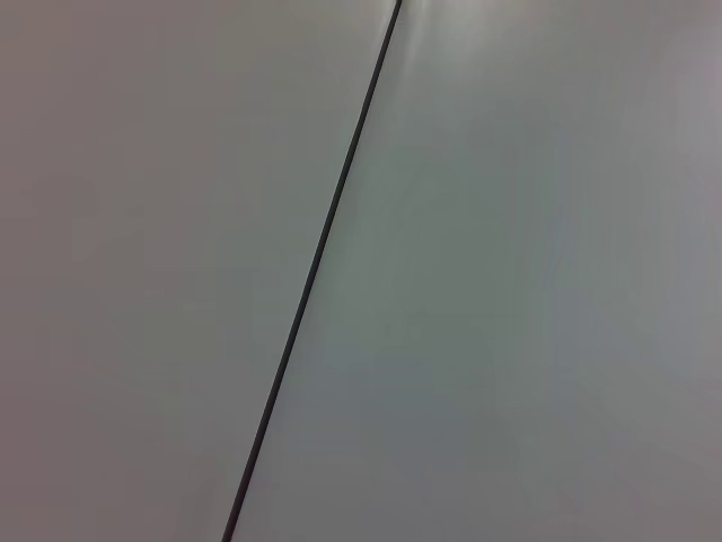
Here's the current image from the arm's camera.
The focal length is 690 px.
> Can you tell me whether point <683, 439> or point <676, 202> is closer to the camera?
point <683, 439>
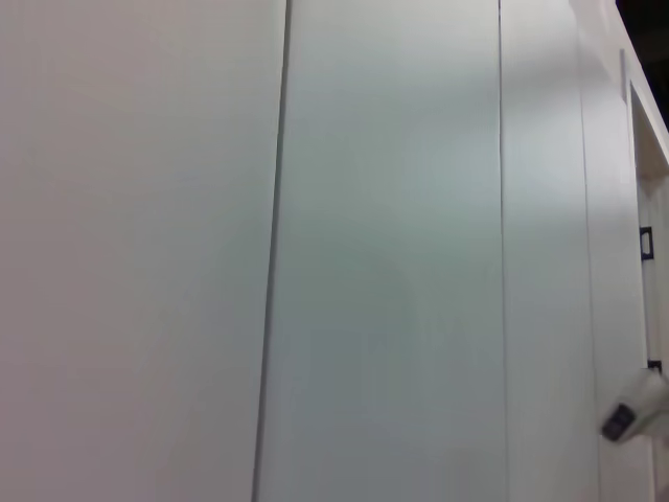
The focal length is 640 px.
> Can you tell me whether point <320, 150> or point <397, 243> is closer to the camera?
point <320, 150>
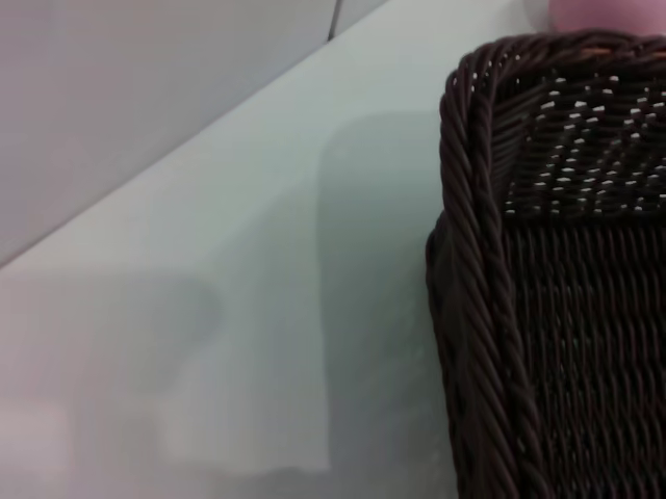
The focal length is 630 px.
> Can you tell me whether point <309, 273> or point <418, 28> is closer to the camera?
point <309, 273>
